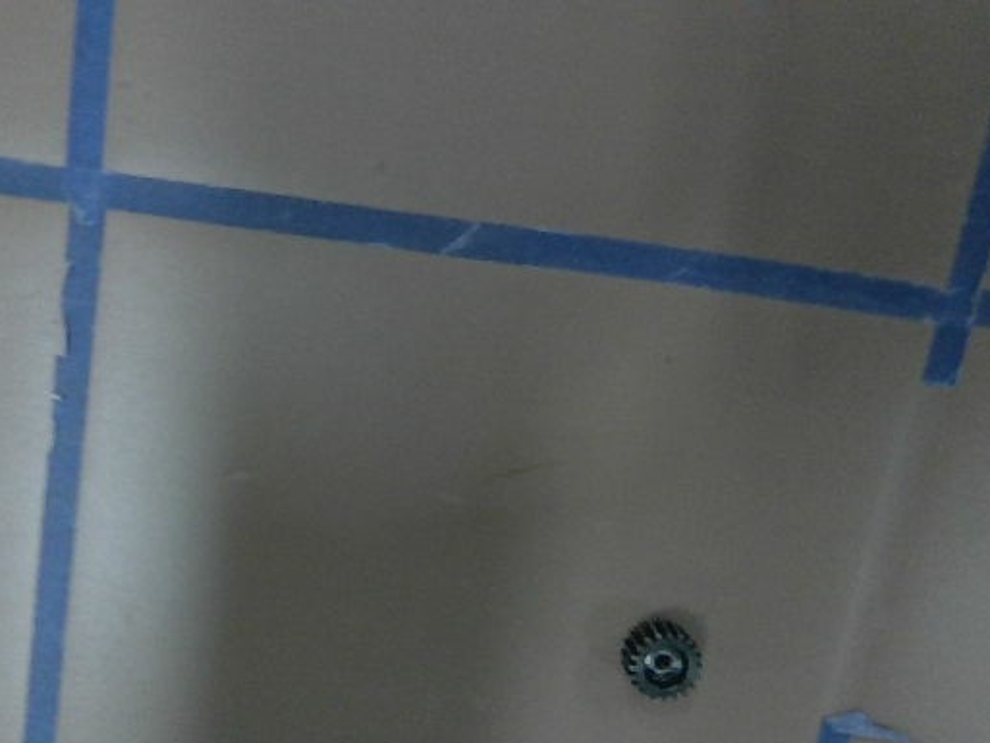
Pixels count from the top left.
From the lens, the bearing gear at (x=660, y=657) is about 10.4 inches away.
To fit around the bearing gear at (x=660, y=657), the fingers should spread 0.9 inches.
